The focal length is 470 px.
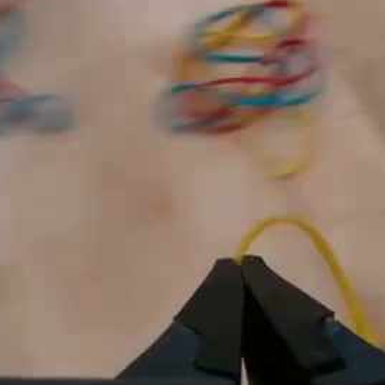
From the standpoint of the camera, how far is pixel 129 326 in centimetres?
20.4

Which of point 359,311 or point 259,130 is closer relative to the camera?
point 359,311

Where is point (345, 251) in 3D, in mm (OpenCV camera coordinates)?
(62, 24, 187)

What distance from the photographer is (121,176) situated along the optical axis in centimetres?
23.5

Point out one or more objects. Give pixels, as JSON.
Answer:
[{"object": "thin yellow rubber band", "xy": [322, 242]}]

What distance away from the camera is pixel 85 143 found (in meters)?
0.25

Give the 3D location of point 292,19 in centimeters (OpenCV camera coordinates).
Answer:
(5.0, -8.8, 23.8)

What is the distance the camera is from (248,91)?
23.0 centimetres

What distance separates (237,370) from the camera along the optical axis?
6.0 cm

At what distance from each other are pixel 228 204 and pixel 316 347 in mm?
148

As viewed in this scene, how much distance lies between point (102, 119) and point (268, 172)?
97mm

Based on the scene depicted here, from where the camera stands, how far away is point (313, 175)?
20.3 centimetres

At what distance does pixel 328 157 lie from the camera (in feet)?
0.67

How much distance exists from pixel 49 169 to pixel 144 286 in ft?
0.29

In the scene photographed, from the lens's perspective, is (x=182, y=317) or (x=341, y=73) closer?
(x=182, y=317)

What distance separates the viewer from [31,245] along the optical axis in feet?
0.78

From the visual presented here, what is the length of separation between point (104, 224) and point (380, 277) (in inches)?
4.98
